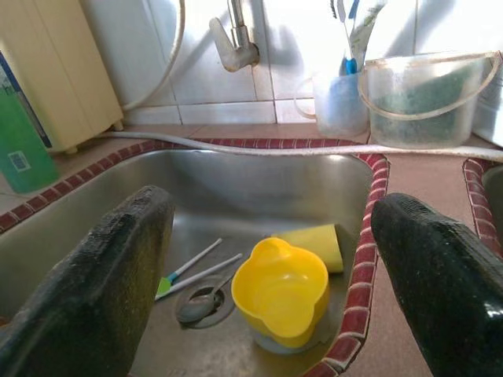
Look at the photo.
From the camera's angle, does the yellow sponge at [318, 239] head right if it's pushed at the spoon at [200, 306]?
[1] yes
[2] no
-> [2] no
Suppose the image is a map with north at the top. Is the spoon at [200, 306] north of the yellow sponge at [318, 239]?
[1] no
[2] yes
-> [1] no
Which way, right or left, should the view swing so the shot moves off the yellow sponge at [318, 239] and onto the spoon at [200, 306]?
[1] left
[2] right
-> [1] left
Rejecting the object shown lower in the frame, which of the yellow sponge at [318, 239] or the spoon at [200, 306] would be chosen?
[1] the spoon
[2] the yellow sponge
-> [2] the yellow sponge
